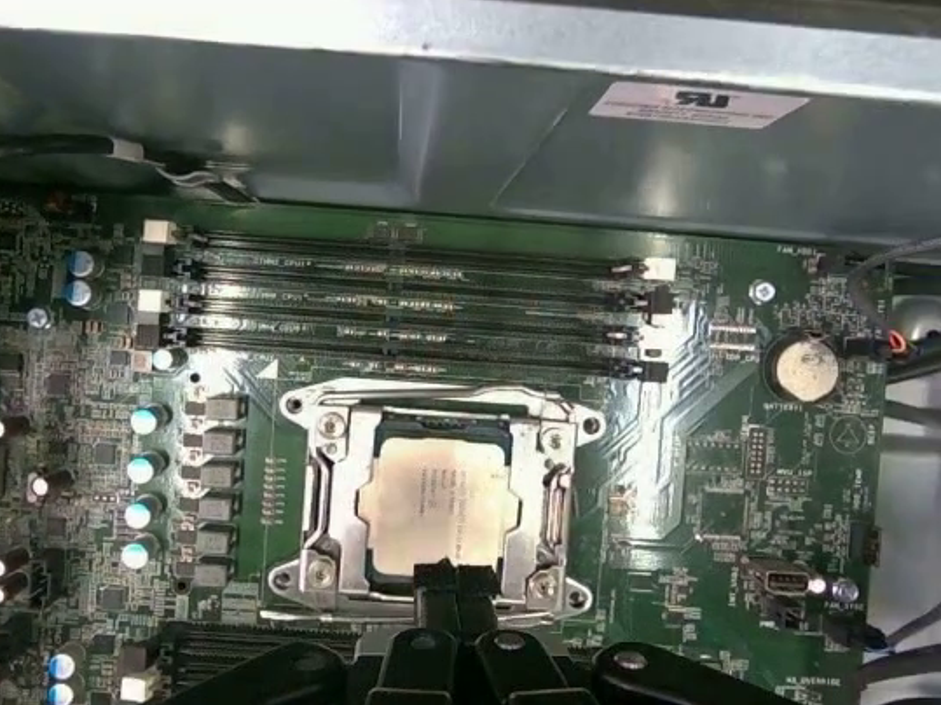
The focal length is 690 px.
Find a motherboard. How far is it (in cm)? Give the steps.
Pixel: (261, 409)
Edge pixels: (5, 465), (872, 498)
Size in the image = sqrt((872 - 5)^2 + (498 - 465)^2) = 868 px
Real size ≈ 28.4 cm
Depth = focal length * real size / size in the image = 690 * 28.4 / 868 = 22.6 cm
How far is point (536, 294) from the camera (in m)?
0.221
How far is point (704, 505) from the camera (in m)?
0.225
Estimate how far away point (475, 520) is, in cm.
21.6
